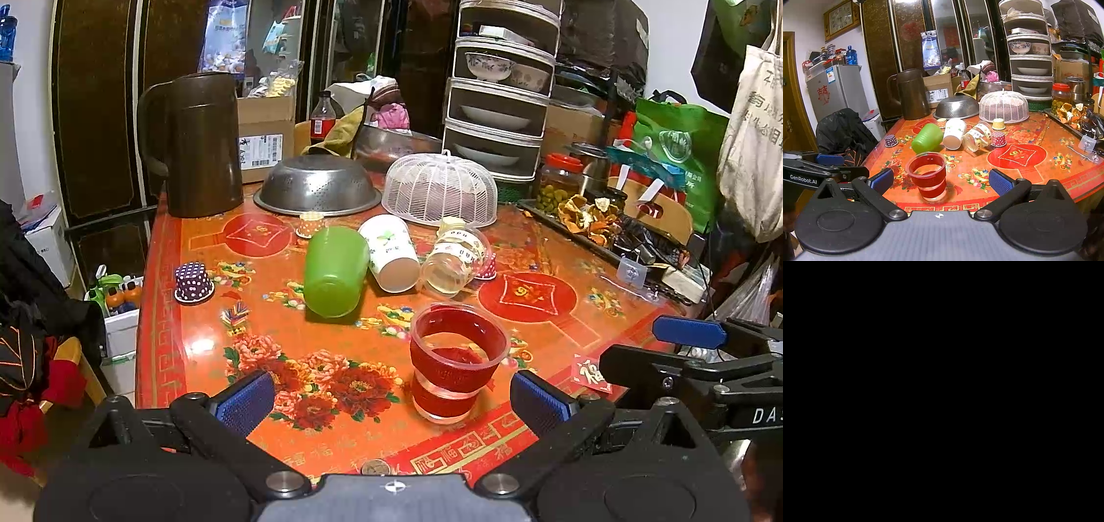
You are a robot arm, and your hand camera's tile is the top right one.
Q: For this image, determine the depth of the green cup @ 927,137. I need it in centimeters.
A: Roughly 39.4 cm from the viewpoint.
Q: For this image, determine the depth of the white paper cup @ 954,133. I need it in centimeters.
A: Roughly 39.2 cm from the viewpoint.
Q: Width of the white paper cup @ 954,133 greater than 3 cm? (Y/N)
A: Y
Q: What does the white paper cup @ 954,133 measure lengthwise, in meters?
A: Around 0.095 m, longest side.
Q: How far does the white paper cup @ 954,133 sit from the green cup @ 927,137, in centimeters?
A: Roughly 7.2 cm in a straight line.
